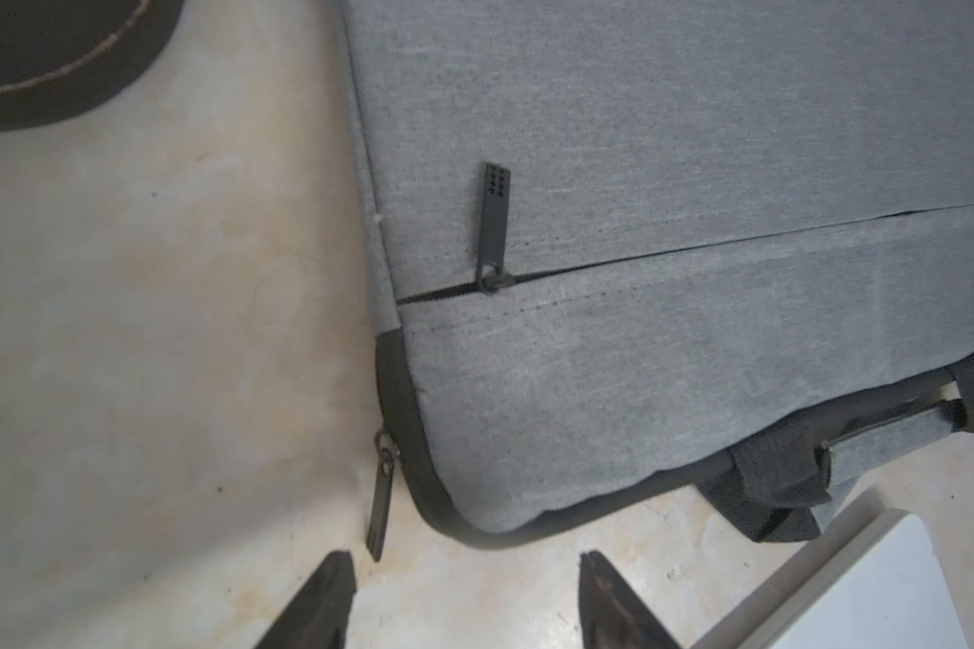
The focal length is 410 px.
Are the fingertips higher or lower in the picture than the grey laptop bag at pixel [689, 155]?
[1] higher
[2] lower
[2] lower
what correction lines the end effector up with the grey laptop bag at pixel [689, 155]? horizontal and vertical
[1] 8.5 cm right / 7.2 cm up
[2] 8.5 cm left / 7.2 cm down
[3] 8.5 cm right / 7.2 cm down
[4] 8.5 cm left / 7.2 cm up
[1] 8.5 cm right / 7.2 cm up
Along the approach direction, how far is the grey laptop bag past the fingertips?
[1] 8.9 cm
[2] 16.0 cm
[1] 8.9 cm
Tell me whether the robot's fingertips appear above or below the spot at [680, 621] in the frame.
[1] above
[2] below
[1] above
